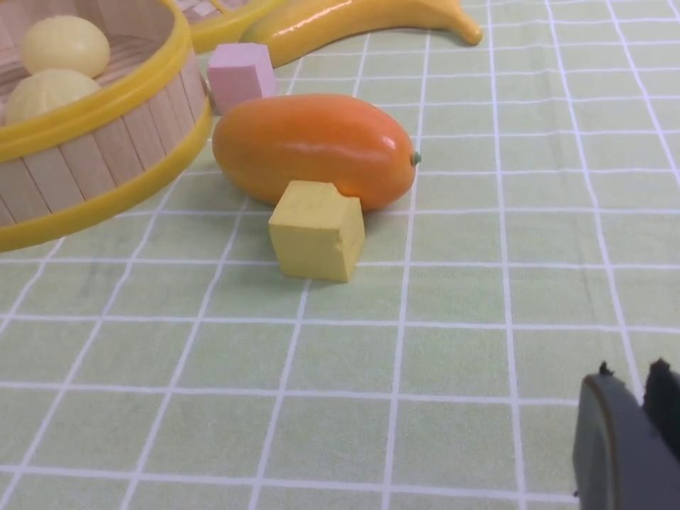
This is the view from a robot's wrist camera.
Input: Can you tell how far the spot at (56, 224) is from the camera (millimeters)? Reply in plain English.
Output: The spot at (56, 224) is at a depth of 375 mm.
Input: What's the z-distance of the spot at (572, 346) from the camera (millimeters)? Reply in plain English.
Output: The camera is separated from the spot at (572, 346) by 276 mm.
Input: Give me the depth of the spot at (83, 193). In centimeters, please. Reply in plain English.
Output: From the lens, the spot at (83, 193) is about 37.4 cm away.
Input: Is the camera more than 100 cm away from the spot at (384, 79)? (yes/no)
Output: no
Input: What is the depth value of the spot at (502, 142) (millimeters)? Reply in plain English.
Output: The spot at (502, 142) appears at a camera distance of 401 mm.
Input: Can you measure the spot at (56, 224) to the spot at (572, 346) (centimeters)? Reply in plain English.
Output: Taking depth into account, the spot at (56, 224) and the spot at (572, 346) are 28.6 cm apart.
